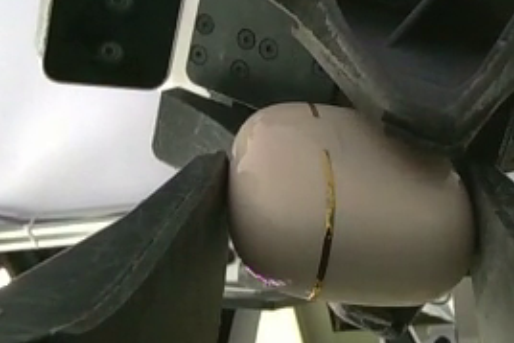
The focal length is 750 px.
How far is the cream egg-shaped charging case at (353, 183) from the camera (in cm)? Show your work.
Physical size ≈ 3.4 cm
Endpoints: (343, 301), (360, 115)
Apparent size = sqrt((360 - 343)^2 + (301 - 115)^2) = 187 px
Distance from the camera = focal length * physical size / apparent size = 750 * 3.4 / 187 = 13.6 cm
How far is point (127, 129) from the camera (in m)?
0.87
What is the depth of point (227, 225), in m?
0.13
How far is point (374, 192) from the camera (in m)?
0.13
